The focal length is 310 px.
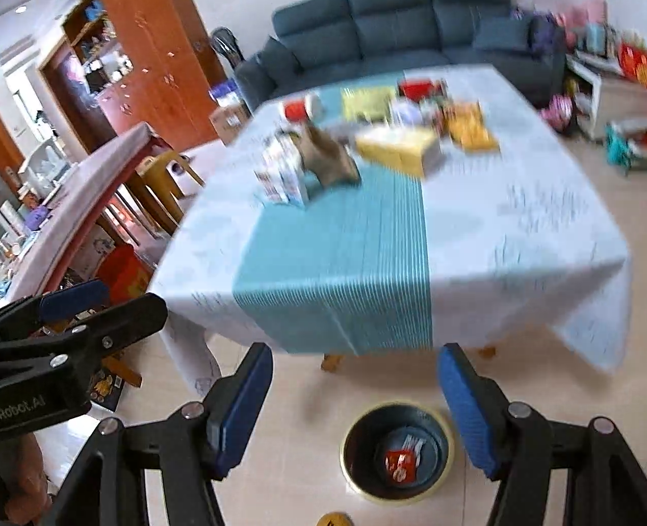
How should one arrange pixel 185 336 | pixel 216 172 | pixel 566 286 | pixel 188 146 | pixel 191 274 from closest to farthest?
1. pixel 566 286
2. pixel 191 274
3. pixel 185 336
4. pixel 216 172
5. pixel 188 146

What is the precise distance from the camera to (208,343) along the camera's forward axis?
1172 mm

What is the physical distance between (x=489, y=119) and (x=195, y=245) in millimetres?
531

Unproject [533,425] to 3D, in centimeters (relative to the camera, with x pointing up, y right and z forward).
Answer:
(-4.8, 5.9, 6.6)

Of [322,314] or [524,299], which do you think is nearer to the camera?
[524,299]

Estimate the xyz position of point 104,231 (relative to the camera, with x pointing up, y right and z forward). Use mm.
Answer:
(191, -1359, 1570)

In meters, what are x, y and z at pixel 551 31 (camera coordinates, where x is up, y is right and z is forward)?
(1.295, 1.202, 0.998)

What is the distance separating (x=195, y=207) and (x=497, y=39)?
6.202 feet

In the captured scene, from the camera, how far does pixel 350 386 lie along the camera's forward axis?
2.924 ft

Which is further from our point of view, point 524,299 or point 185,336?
point 185,336

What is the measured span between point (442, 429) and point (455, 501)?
294mm

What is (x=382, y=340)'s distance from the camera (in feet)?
1.298

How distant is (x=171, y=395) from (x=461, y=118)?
4.298ft

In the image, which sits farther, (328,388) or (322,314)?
(328,388)

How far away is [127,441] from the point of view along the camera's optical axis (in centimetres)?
7.1

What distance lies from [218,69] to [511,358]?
2946mm

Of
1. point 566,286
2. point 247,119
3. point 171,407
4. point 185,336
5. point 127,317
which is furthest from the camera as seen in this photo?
point 247,119

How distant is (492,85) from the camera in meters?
0.531

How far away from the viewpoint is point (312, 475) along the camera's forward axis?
2.462 feet

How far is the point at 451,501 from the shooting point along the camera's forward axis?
0.585 m

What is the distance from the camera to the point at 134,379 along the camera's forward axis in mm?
1151

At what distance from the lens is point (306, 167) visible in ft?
1.311

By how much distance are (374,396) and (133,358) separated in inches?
46.13
